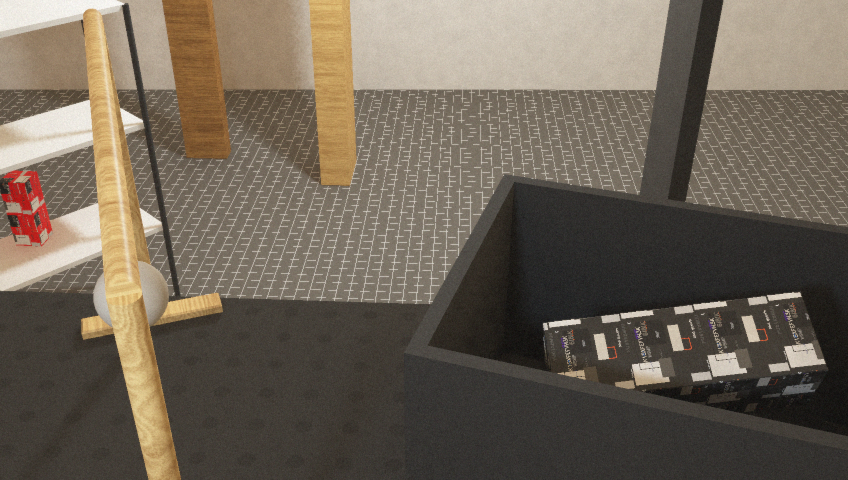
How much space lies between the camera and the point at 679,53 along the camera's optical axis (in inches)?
72.54

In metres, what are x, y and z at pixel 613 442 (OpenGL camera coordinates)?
(0.133, -0.142, -0.595)

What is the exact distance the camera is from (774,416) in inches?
31.63

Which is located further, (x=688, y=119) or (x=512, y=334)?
(x=688, y=119)

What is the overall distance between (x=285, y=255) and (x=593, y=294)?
2.070 meters

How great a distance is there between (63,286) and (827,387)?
240.4 cm

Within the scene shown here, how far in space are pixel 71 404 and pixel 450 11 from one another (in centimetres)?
330.9

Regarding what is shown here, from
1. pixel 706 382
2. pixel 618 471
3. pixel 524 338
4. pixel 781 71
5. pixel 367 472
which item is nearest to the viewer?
pixel 618 471

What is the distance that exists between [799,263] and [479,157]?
2726mm

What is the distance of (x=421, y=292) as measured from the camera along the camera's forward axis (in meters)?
2.668

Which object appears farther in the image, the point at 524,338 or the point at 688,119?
the point at 688,119

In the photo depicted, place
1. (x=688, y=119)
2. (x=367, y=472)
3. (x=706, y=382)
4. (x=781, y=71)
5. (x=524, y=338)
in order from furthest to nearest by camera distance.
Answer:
(x=781, y=71)
(x=688, y=119)
(x=524, y=338)
(x=367, y=472)
(x=706, y=382)

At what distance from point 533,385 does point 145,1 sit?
3.756 metres

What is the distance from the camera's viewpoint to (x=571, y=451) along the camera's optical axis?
0.612 meters

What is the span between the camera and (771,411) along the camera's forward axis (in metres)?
0.811

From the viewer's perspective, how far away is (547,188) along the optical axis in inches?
32.91

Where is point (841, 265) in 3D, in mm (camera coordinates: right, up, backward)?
(383, -23, -778)

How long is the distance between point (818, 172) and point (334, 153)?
1.922 meters

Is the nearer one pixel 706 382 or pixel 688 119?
pixel 706 382

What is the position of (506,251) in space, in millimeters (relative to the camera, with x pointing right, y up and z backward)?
(85, -12, -869)

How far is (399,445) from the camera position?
84.3 cm

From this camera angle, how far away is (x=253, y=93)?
4072 millimetres

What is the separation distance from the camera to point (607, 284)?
2.850 feet
